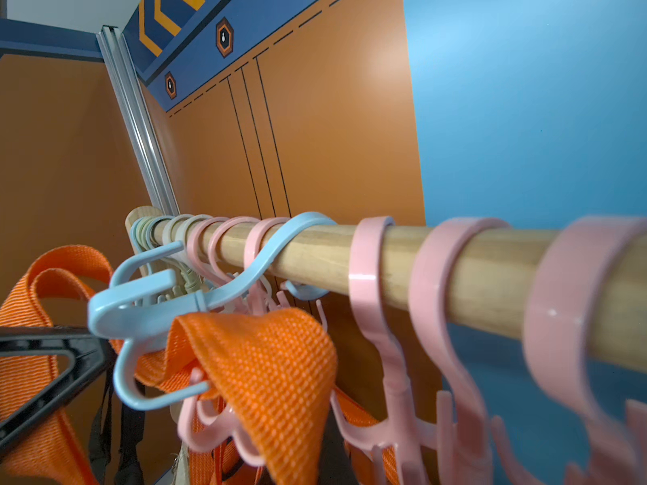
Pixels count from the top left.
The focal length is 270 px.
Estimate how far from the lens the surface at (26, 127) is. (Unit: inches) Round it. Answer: Depth: 19in.
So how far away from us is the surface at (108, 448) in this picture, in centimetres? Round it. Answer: Maybe 28cm.
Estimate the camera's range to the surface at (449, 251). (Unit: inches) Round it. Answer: It's about 3in away.
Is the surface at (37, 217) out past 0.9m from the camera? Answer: No
